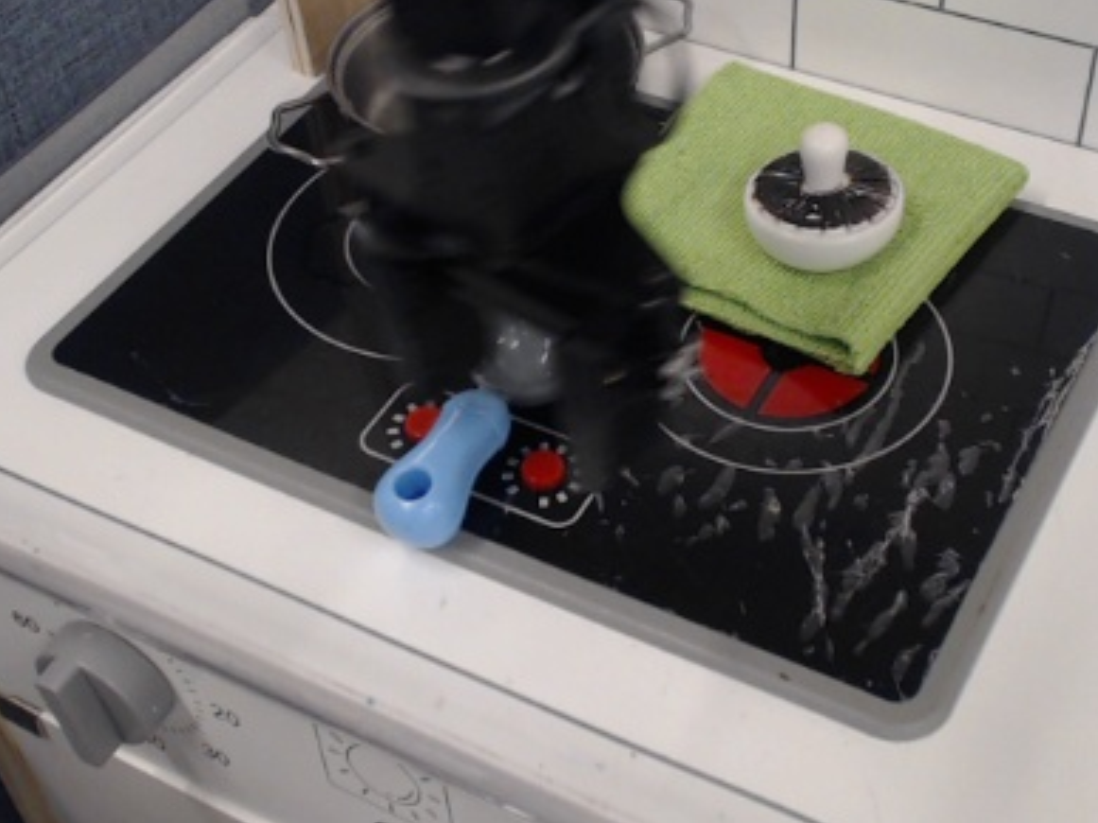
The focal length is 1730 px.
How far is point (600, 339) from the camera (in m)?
0.38
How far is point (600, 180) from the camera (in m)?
0.40
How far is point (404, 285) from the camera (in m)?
0.42
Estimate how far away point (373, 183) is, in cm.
41.9
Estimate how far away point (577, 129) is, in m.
0.39
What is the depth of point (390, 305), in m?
0.42
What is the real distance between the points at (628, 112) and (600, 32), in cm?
2.6
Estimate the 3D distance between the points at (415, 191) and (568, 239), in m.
0.04
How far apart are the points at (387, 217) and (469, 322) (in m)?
0.05
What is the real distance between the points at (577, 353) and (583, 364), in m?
0.003
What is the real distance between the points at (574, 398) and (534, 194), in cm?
4.8
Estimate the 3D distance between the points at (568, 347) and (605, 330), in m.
0.01
